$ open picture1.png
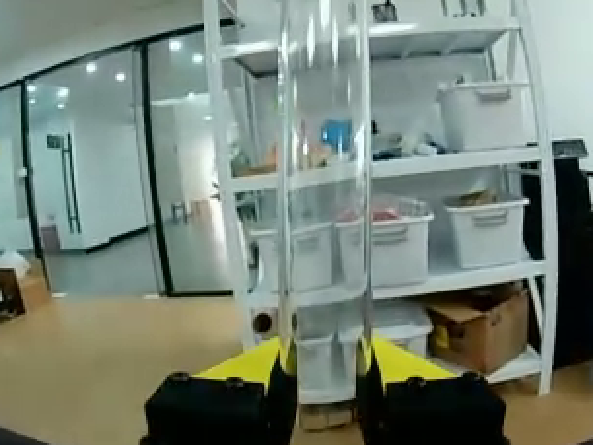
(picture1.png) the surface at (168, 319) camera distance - 293 centimetres
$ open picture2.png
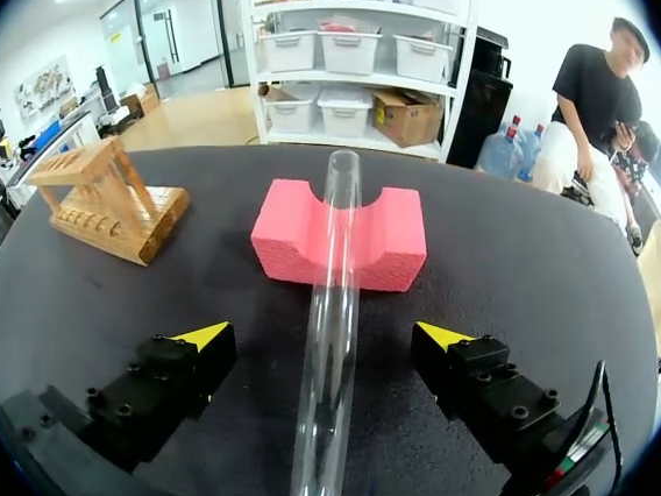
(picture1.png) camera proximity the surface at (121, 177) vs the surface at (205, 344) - The surface at (205, 344)
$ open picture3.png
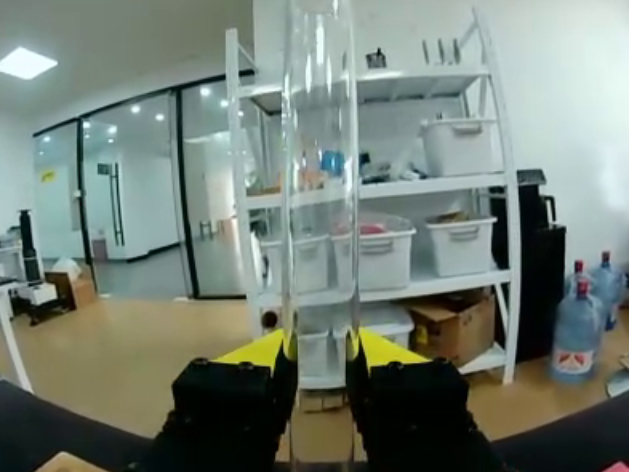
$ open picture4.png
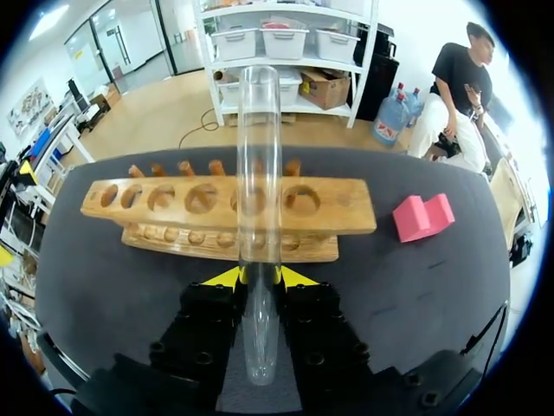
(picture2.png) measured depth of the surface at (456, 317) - 12 centimetres
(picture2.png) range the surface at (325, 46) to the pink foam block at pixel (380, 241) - 123 centimetres
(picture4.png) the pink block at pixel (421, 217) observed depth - 14 centimetres
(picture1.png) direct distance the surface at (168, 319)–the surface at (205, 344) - 62 centimetres
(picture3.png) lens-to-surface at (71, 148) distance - 350 centimetres
